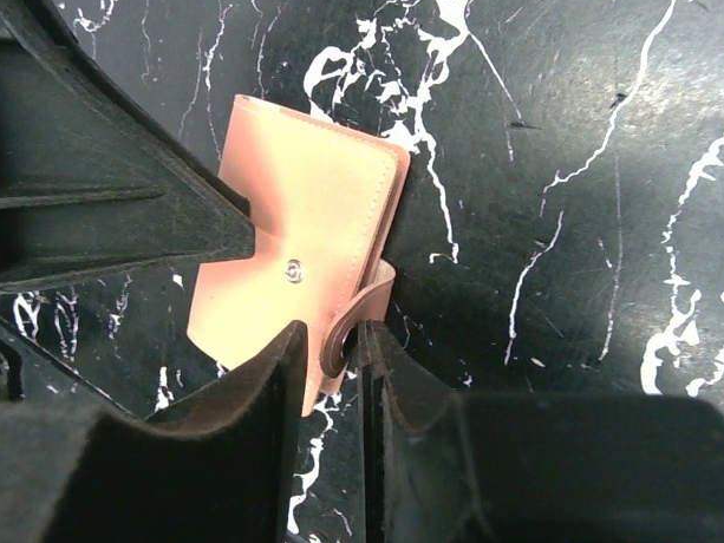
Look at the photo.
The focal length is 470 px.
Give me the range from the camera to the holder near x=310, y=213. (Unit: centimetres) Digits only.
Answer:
16.7
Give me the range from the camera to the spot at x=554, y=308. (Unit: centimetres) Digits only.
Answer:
14.9
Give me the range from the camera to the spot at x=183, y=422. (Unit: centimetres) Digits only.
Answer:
7.0
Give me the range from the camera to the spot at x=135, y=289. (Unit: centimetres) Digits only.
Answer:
24.6
